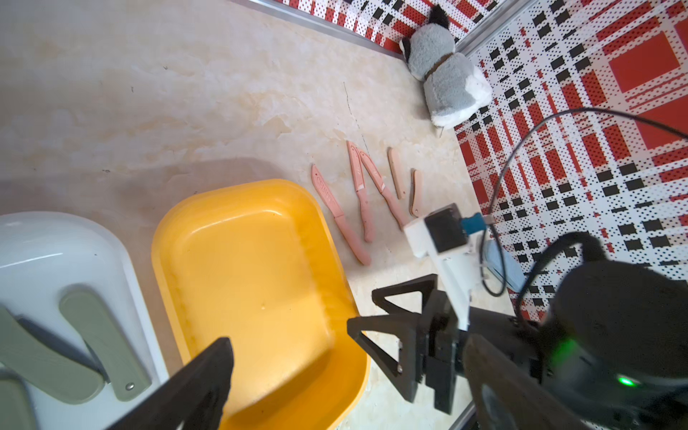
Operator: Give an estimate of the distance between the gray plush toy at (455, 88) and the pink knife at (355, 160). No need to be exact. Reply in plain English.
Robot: Around 30 centimetres, point to point.
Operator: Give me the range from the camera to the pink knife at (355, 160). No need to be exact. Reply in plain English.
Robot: Estimated at 43 centimetres.
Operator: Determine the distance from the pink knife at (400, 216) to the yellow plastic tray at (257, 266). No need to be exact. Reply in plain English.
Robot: About 27 centimetres, straight-line.
